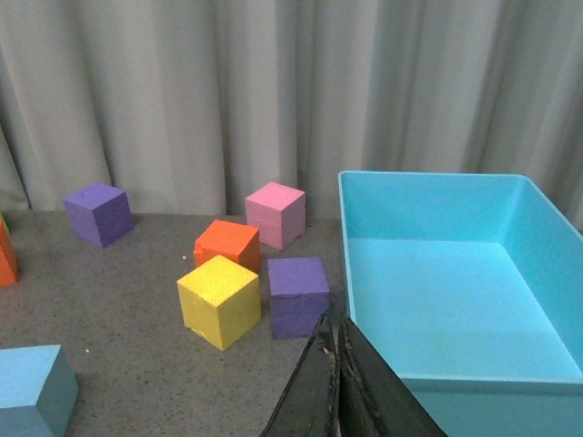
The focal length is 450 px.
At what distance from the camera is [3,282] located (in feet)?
1.73

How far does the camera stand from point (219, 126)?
24.82 inches

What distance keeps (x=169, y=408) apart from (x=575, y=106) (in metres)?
0.62

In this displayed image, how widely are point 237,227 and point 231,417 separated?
8.63 inches

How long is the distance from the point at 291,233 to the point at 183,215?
0.596 ft

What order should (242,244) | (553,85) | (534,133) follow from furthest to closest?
1. (534,133)
2. (553,85)
3. (242,244)

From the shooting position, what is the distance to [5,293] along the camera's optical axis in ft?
1.70

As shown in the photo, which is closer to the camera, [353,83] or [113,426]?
[113,426]

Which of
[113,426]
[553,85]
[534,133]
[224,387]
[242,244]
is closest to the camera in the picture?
[113,426]

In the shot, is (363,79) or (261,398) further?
(363,79)

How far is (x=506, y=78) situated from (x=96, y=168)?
1.956ft

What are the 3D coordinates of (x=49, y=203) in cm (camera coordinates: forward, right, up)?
(68.6, -37.9, 2.4)

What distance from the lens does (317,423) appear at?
0.07 metres

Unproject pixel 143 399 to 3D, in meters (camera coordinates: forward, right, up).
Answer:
(0.393, -0.133, -0.163)

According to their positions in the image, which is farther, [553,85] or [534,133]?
[534,133]

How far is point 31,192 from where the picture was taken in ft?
2.24

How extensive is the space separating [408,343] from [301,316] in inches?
4.50

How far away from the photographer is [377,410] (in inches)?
2.74

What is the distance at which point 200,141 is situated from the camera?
62.1 centimetres

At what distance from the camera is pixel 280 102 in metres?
0.59

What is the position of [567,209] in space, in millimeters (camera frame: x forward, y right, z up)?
(684, 426, 15)

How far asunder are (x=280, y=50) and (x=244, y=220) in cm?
25.1

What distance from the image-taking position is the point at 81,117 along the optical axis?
596 millimetres
